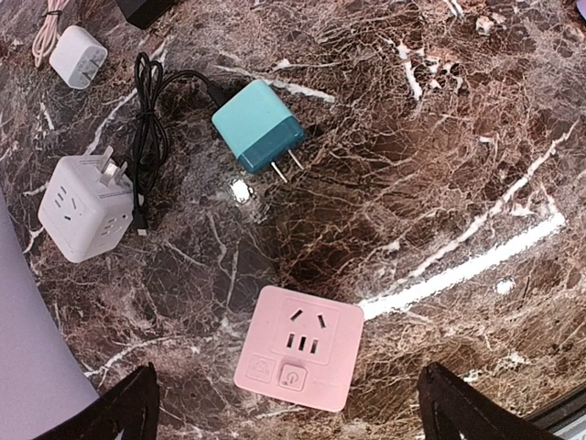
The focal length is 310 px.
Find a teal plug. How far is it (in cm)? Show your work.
Position in the image: (257, 126)
Opposite edges: (236, 157), (291, 113)
Apparent size = √((291 − 236)² + (157 − 113)²) = 70 px
Actual size ≈ 4.1 cm
Depth = focal length × actual size / apparent size = 310 × 4.1 / 70 = 18.2 cm
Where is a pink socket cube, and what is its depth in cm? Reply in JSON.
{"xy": [298, 357], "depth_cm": 15.1}
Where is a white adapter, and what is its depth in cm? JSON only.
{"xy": [78, 55], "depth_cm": 18.9}
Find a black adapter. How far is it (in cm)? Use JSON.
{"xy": [141, 13], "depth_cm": 18.1}
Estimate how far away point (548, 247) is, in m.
0.17
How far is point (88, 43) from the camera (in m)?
0.19
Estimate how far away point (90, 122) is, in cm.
22.6
